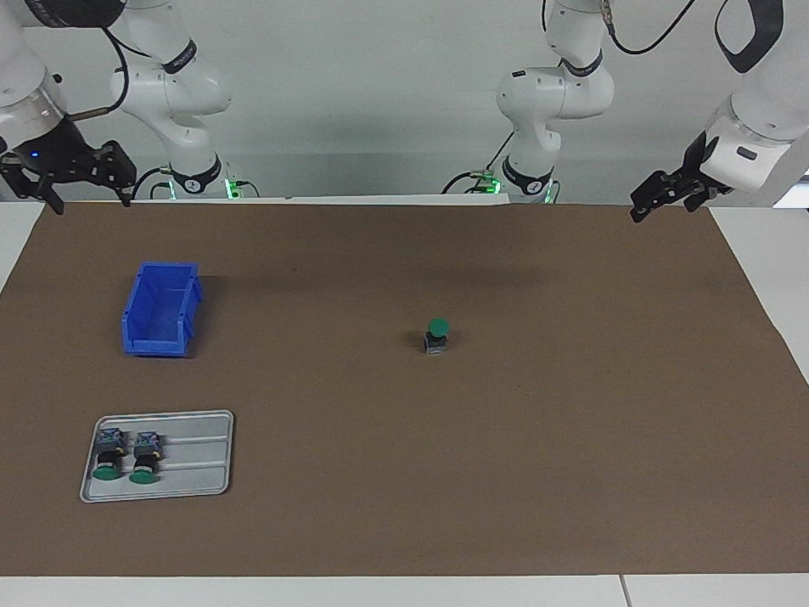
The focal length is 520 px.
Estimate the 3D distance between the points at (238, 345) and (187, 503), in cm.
30.0
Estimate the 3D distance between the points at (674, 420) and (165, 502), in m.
0.891
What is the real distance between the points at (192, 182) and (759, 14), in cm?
110.4
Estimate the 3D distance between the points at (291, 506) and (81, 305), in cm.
59.9
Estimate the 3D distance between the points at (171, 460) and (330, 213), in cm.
63.9
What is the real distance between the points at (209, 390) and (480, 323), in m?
0.542
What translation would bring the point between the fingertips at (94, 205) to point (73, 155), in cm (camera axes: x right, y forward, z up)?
3.4, -11.5, 3.5
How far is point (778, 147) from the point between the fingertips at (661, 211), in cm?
21.2
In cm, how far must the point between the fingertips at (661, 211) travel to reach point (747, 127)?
22.2
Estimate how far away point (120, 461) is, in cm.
86.6
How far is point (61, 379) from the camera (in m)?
0.961
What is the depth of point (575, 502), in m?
0.849
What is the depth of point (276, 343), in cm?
101.5
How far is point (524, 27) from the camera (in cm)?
154.1
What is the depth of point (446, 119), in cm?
178.9
